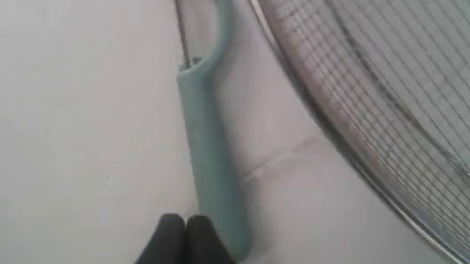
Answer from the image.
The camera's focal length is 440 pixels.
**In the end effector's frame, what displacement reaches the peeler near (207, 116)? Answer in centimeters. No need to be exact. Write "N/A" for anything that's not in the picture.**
1 to the right, 0 up, 10 forward

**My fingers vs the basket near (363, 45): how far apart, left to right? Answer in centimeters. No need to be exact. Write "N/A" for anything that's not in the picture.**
9 to the right

